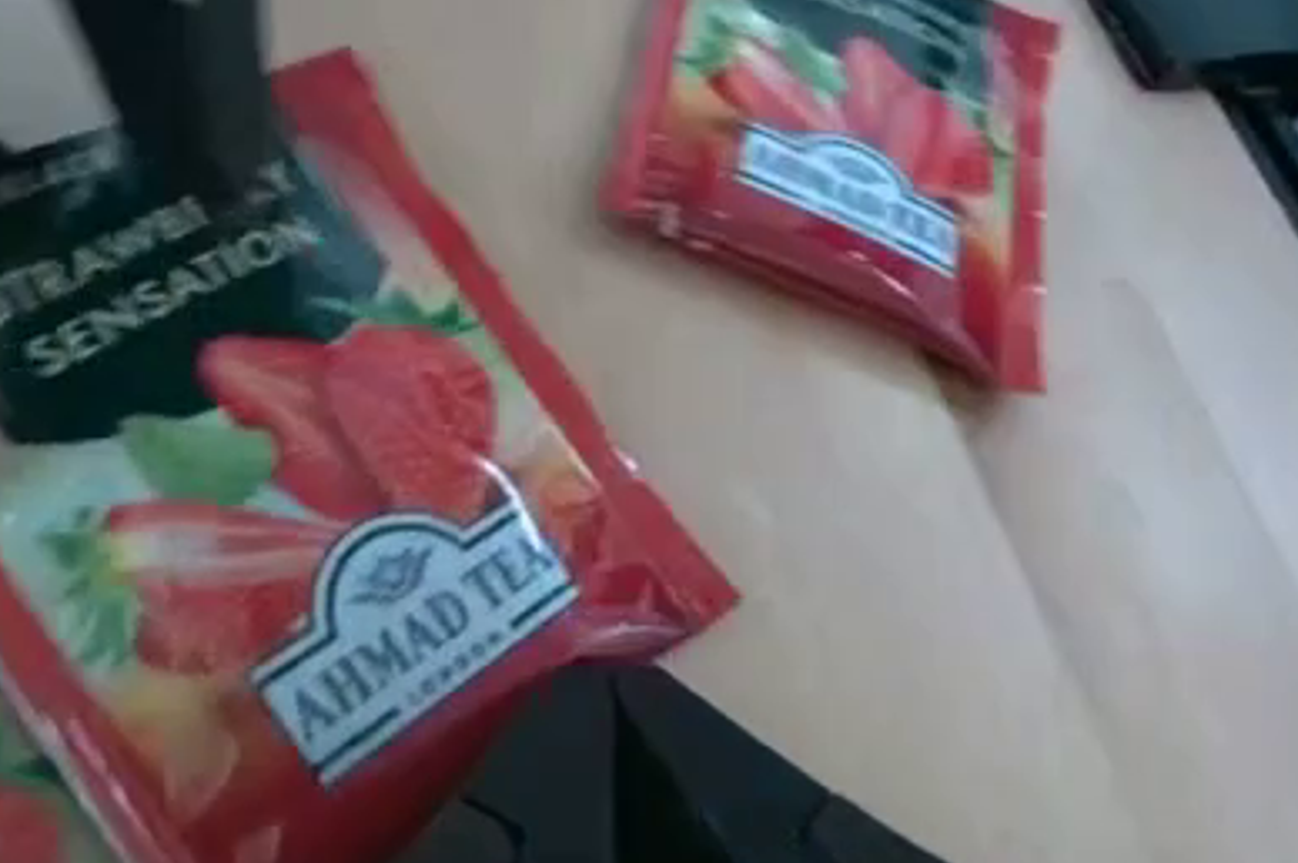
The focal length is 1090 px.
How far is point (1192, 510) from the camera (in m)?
0.144
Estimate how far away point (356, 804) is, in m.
0.093
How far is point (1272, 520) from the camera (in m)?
0.148
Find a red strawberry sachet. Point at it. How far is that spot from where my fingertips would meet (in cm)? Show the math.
Where the fingertips would meet: pixel (594, 692), depth ≈ 11.0 cm
Red strawberry sachet: pixel (831, 135), depth ≈ 14.7 cm
Forward = object depth − fingertip depth = 14.7 − 11.0 = 3.7 cm
Right of the fingertips ≈ 3.6 cm
Down from the fingertips ≈ -6.9 cm
Total distance = √(forward² + right² + down²) = √(3.7² + 3.6² + (-6.9)²) = 8.6 cm
